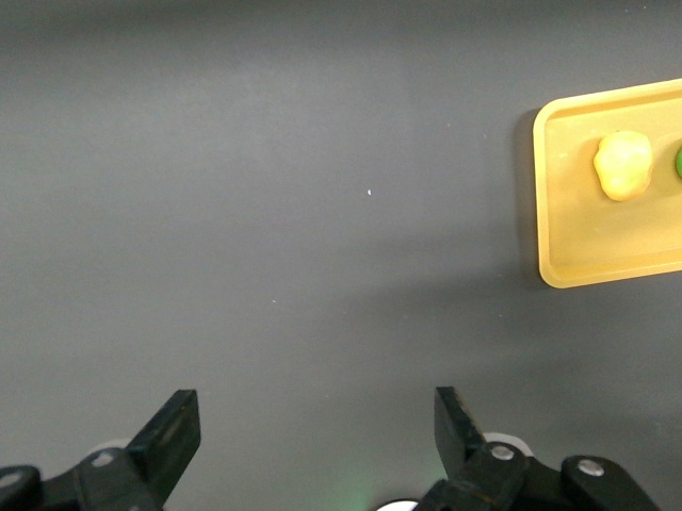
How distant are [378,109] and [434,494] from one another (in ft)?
1.790

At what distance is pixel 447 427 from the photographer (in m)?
0.131

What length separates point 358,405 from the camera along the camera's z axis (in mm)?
675

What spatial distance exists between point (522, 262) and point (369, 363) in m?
0.282

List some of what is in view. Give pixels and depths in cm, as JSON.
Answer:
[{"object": "tray", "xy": [597, 267], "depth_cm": 61.3}]

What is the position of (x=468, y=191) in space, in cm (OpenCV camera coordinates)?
(17.8, -9.9, 59.3)

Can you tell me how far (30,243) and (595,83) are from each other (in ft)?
2.751

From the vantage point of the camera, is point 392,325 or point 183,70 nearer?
point 183,70

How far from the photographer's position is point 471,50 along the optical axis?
548 mm

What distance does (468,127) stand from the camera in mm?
572

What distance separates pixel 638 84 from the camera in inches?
22.01

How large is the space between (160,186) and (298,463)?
1.649 ft

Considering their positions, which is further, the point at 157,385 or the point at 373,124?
the point at 157,385

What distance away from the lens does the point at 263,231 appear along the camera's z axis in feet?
1.987

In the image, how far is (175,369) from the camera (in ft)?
2.162

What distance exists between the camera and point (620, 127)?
1.868 feet

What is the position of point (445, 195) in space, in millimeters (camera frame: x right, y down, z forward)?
(146, -93, 594)

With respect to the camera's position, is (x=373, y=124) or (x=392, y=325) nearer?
(x=373, y=124)
